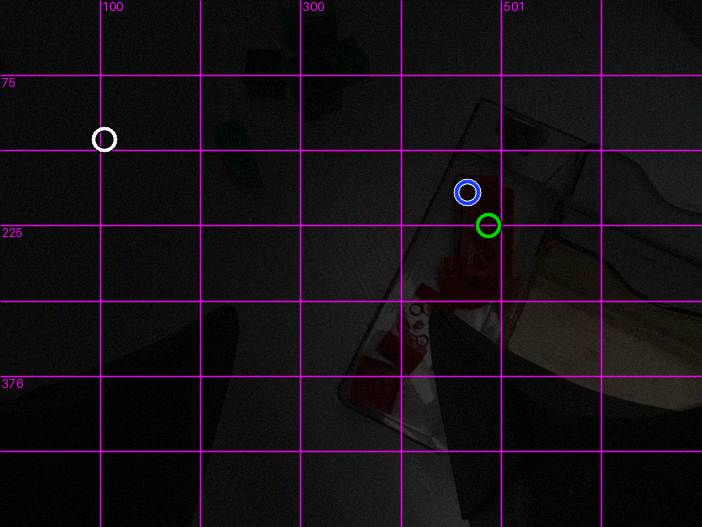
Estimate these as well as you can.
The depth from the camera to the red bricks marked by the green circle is 0.296 metres.
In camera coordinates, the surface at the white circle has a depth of 0.365 metres.
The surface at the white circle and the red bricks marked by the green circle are 0.324 metres apart.
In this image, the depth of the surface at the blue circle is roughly 0.303 metres.
